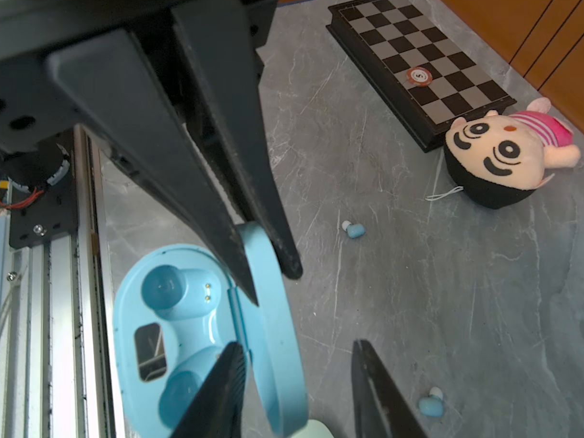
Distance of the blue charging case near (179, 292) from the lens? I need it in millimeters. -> 112 mm
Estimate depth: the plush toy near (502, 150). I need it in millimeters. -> 372 mm
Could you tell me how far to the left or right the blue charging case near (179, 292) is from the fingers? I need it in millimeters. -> Left by 40 mm
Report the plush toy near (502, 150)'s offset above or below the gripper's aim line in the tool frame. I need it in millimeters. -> Down by 59 mm
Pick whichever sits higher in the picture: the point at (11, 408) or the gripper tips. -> The gripper tips
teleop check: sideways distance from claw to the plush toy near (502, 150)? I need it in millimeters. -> Right by 239 mm
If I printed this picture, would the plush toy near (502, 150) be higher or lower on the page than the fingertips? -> Higher
